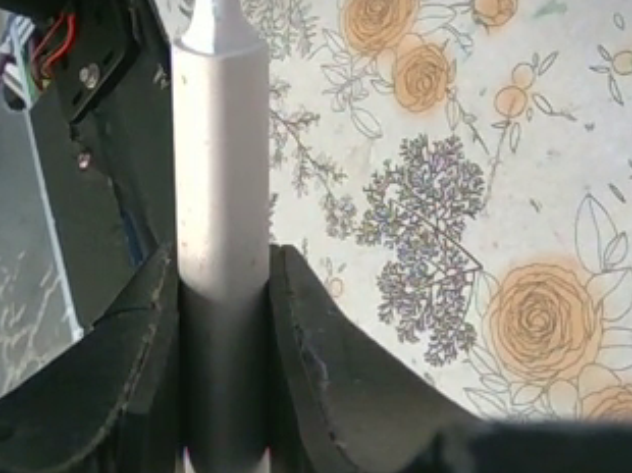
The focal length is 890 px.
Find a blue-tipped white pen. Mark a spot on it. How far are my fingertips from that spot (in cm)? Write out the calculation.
Where the fingertips would meet: pixel (229, 257), depth ≈ 14.9 cm
Blue-tipped white pen: pixel (217, 51), depth ≈ 10.8 cm
Ahead = object depth − fingertip depth = 10.8 − 14.9 = -4.1 cm
Right of the fingertips ≈ -0.1 cm
Down from the fingertips ≈ -3.0 cm
Total distance = √(ahead² + right² + down²) = √((-4.1)² + (-0.1)² + (-3.0)²) = 5.1 cm
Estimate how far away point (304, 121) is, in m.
0.389
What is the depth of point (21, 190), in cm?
56.9
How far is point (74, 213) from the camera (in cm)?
51.2
